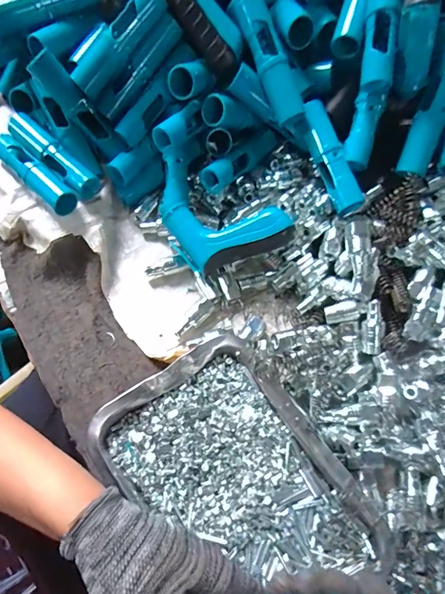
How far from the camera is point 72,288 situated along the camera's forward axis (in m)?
0.45

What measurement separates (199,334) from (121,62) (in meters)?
0.30

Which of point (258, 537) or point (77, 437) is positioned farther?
point (77, 437)

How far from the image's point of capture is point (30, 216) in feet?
1.47

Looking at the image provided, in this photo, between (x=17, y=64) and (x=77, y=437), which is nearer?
(x=77, y=437)

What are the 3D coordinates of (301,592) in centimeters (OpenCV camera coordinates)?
(4.4, 16.6, 21.0)

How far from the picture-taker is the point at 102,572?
210 millimetres

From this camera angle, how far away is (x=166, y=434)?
0.37 metres

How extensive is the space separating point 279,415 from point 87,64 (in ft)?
1.36

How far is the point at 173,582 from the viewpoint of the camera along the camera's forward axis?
0.21 metres

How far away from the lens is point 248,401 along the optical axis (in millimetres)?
389

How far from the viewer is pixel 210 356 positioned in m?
0.39

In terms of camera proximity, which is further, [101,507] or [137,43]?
[137,43]

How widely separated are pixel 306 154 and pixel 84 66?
263 mm

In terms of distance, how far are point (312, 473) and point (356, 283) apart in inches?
7.47

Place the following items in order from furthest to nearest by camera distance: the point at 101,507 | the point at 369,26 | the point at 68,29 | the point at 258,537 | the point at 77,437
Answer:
the point at 68,29 > the point at 369,26 > the point at 77,437 > the point at 258,537 > the point at 101,507

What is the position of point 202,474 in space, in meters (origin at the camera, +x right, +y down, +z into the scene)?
(-0.019, 0.168, 0.360)

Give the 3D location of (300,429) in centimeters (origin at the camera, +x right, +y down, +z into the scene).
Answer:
(7.3, 12.7, 37.2)

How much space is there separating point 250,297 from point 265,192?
12.6cm

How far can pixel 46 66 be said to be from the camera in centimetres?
42.8

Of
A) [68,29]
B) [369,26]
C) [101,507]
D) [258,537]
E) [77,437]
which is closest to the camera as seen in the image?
[101,507]

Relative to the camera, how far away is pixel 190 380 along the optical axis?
1.293 feet

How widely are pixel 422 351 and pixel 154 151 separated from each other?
1.213 feet
